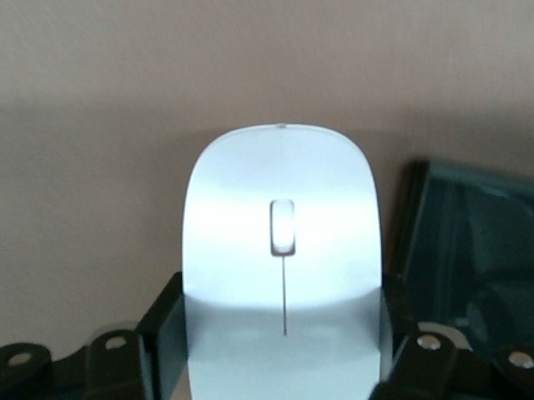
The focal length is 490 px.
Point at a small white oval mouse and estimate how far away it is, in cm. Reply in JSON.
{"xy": [281, 238], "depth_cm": 13.6}
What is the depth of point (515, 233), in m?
0.178
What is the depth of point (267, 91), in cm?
18.1
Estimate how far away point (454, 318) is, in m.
0.180
